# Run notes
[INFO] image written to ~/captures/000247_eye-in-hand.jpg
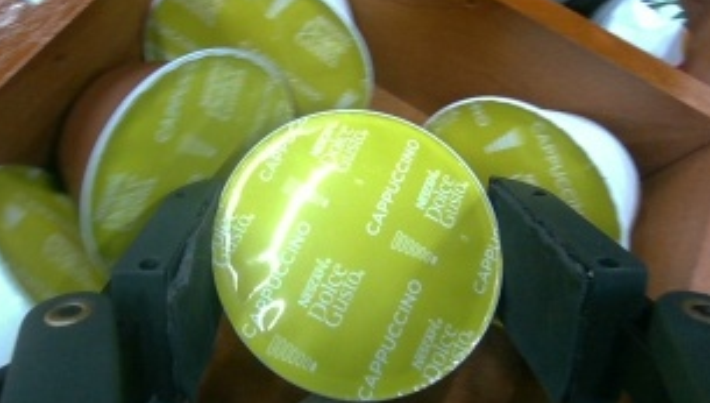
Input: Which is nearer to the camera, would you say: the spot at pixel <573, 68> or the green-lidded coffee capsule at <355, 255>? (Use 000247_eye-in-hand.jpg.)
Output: The green-lidded coffee capsule at <355, 255>.
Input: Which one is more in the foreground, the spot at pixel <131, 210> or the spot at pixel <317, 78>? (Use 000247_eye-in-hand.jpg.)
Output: The spot at pixel <131, 210>.
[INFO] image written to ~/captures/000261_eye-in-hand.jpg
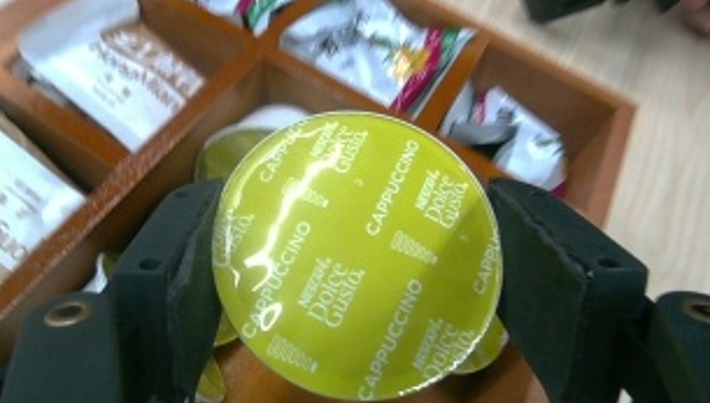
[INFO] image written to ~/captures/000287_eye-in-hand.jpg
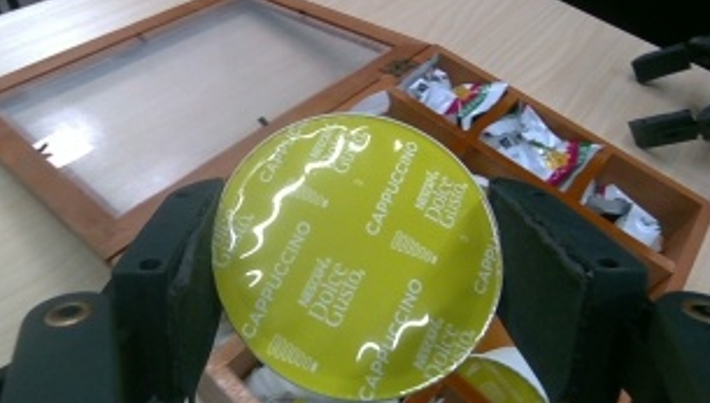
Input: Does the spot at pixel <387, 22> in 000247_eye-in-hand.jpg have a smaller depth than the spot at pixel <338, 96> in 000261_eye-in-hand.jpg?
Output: Yes.
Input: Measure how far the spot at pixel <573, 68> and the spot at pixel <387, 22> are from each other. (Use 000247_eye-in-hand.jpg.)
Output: 1.8 in.
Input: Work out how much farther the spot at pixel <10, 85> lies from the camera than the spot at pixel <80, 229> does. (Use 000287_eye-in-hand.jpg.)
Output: 3.3 in.
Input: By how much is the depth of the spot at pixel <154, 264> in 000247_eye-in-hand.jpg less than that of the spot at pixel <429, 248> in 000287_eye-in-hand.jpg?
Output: 0.9 in.
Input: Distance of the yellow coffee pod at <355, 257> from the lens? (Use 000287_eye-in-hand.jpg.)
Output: 3.5 in.
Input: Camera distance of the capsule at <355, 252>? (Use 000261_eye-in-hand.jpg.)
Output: 3.4 in.
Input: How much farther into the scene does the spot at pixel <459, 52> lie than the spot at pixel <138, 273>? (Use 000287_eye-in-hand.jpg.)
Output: 15.2 in.
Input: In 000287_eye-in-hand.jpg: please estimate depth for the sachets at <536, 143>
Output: 12.7 in.
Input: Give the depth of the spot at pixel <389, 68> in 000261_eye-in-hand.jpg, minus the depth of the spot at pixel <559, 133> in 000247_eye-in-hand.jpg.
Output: 3.7 in.
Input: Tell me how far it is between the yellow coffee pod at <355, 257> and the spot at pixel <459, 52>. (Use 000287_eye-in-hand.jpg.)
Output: 15.8 in.
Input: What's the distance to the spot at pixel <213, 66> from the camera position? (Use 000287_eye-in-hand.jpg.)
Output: 14.2 in.
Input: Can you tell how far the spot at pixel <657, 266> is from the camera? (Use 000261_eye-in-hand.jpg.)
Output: 9.0 in.
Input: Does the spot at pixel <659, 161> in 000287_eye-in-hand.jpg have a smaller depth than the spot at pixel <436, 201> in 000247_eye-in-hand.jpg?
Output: No.
